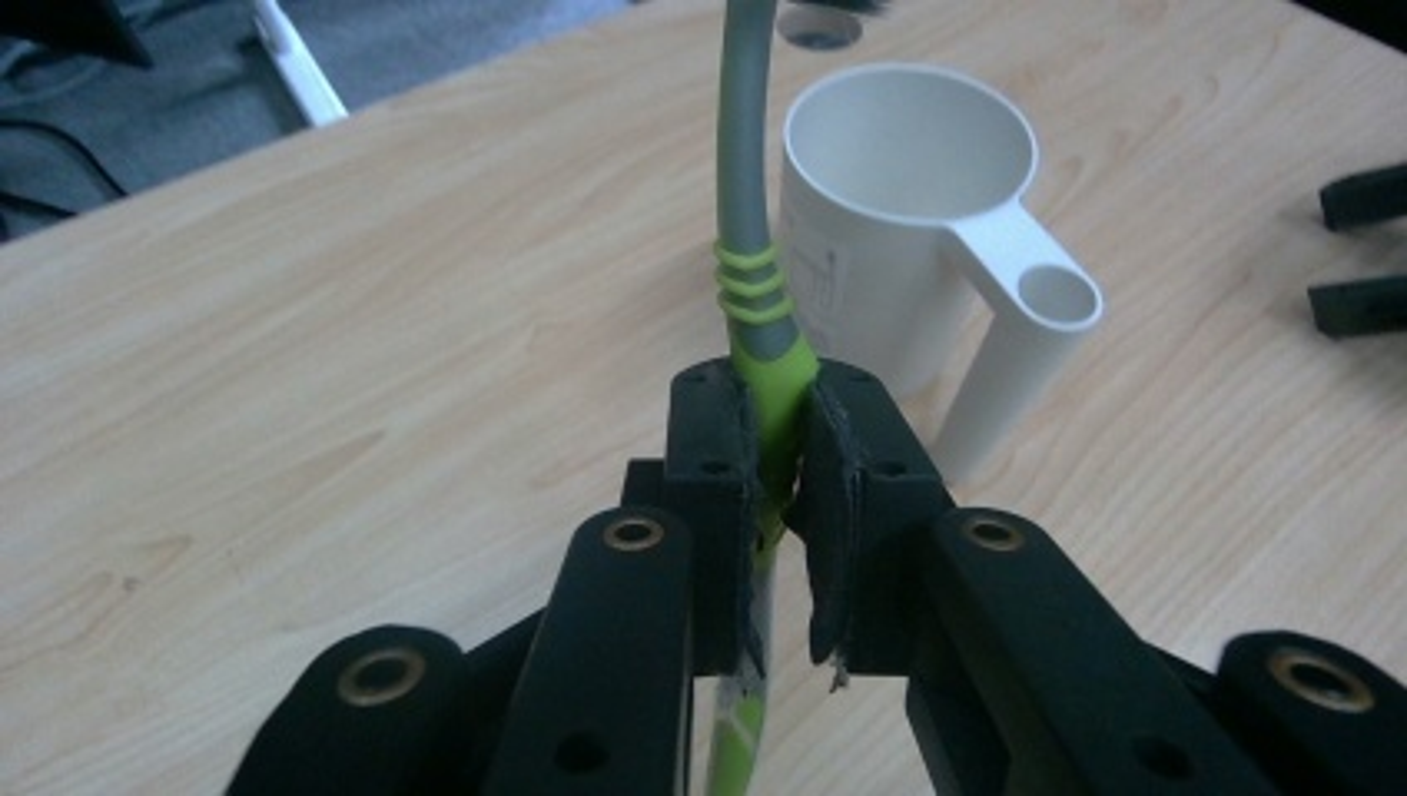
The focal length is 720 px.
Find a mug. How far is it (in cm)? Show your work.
Pixel: (910, 230)
Edges: (792, 108), (1058, 367)
Apparent span = √((1058 − 792)² + (367 − 108)²) = 371 px
Physical span ≈ 11.1 cm
Distance = focal length × physical span / apparent span = 720 × 11.1 / 371 = 21.5 cm
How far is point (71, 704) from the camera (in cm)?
22.0
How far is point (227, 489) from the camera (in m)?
0.259
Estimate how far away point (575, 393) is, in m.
0.282
